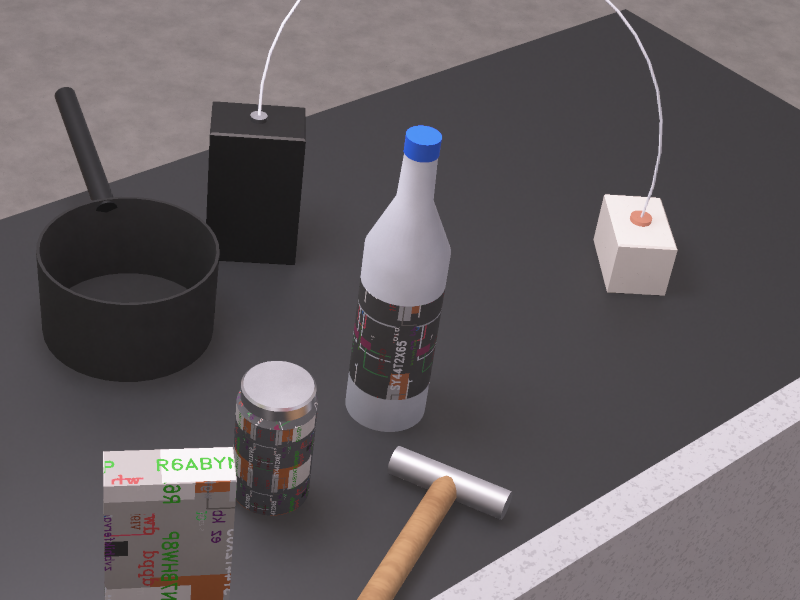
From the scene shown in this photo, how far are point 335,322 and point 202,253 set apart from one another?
0.151 m

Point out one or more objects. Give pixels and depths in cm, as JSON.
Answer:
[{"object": "pot", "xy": [124, 270], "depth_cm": 153.0}, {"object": "hammer", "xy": [429, 514], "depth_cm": 128.6}]

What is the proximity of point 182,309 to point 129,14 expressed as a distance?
216.1cm

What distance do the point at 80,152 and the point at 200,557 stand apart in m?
0.539

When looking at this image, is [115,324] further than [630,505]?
Yes

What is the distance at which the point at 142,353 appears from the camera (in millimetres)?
1392

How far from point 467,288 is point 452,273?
0.028 metres

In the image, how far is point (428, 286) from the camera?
4.260 ft

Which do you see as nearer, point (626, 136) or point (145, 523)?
point (145, 523)

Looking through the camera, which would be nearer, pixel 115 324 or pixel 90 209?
pixel 115 324

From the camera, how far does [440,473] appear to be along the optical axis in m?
1.327

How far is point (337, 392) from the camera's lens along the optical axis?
143.3cm

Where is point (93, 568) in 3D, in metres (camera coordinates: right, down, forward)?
(-0.251, 0.220, 1.231)

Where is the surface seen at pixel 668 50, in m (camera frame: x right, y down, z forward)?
(0.367, -0.341, 2.055)

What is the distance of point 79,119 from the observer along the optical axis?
5.056 ft

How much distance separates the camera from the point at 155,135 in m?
3.023

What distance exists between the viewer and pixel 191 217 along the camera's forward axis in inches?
57.89

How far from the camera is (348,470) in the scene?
4.437 feet
